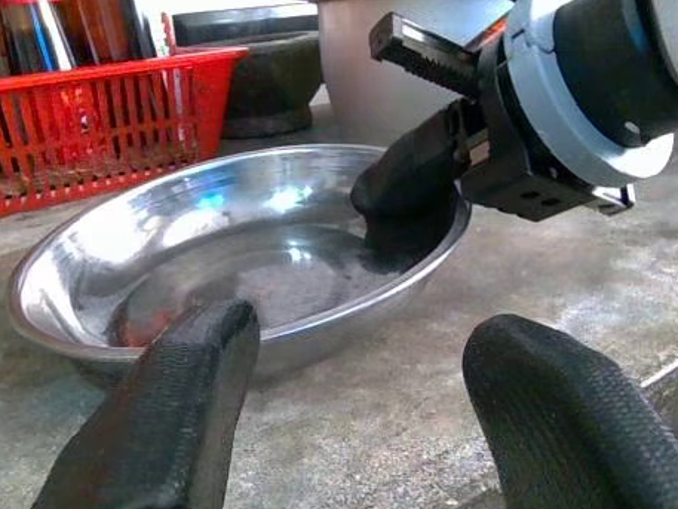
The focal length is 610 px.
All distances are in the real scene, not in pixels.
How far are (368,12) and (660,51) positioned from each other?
10.10 inches

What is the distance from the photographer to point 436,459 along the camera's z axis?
0.490 ft

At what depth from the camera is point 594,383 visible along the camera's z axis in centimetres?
7.2

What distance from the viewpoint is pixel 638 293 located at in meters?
0.23

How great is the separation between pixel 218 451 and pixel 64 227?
0.668 ft

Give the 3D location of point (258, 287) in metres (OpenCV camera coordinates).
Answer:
(-0.035, 0.014, 0.256)

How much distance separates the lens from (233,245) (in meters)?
0.28

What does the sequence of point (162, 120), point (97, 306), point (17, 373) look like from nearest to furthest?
1. point (17, 373)
2. point (97, 306)
3. point (162, 120)

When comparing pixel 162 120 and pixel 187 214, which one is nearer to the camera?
pixel 187 214

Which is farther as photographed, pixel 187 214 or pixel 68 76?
pixel 68 76

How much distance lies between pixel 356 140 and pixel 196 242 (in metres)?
0.19

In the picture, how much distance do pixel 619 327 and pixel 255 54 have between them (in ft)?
1.39

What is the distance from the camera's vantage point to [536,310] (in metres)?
0.22

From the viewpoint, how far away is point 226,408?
79 mm

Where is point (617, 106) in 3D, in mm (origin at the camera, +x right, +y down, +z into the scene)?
(71, -38, 157)

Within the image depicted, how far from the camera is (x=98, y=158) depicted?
404mm

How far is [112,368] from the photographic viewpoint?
0.17 metres

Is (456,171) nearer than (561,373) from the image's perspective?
No

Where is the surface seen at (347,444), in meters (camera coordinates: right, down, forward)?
(0.002, 0.050, 0.156)

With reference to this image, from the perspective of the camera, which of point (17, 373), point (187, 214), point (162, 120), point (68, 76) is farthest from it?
point (162, 120)

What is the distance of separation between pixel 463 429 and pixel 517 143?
8.2 centimetres

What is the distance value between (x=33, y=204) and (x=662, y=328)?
1.203 feet

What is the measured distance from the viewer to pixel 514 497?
8.4 cm
